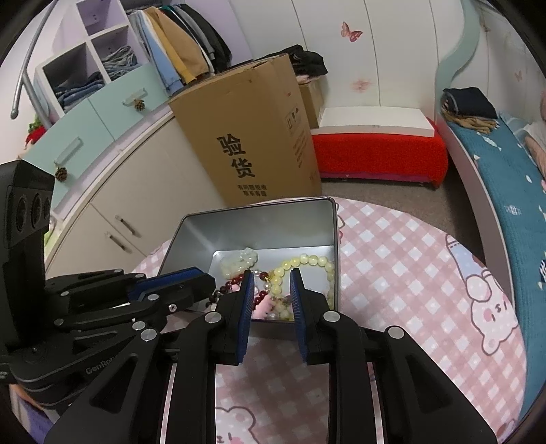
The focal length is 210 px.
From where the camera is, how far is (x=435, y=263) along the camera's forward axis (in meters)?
0.152

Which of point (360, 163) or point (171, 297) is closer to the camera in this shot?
point (171, 297)

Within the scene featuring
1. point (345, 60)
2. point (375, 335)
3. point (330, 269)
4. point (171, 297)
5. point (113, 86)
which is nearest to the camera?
point (375, 335)

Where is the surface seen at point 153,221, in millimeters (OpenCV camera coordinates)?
(-467, -24, 757)

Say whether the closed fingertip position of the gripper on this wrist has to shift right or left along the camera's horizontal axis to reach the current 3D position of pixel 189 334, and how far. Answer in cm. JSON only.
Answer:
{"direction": "left", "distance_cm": 3.1}

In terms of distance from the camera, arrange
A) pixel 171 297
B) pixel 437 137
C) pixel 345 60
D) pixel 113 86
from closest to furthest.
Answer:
pixel 171 297 → pixel 113 86 → pixel 437 137 → pixel 345 60

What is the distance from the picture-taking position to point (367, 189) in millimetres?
1163

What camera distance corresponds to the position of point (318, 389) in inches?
4.95

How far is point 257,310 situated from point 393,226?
0.158m

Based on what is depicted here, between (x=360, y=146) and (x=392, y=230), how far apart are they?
3.137ft

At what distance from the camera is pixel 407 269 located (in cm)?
16.1

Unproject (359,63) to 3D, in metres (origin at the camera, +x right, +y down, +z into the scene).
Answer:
(0.521, -0.954, 0.864)

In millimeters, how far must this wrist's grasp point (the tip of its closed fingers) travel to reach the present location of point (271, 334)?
47

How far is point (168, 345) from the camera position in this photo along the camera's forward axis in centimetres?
6.6

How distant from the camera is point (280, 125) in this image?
671 mm

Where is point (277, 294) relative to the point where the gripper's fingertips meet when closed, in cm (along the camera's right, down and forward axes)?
(0.6, 2.4, 5.4)

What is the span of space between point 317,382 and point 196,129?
35.53 inches

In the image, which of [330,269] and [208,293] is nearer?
[208,293]

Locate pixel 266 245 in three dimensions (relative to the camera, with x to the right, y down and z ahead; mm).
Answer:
(-3, 19, 219)

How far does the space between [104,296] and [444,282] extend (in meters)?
0.274

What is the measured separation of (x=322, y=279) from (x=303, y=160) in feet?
2.580

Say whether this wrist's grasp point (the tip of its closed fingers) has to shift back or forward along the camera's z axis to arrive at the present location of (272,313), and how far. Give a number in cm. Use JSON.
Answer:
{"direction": "forward", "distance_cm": 4.6}

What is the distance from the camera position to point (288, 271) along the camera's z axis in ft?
0.653

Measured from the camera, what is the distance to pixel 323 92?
1.108 metres

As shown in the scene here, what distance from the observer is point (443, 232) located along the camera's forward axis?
0.542 feet

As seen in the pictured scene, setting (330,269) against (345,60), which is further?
(345,60)

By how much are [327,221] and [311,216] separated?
0.048 ft
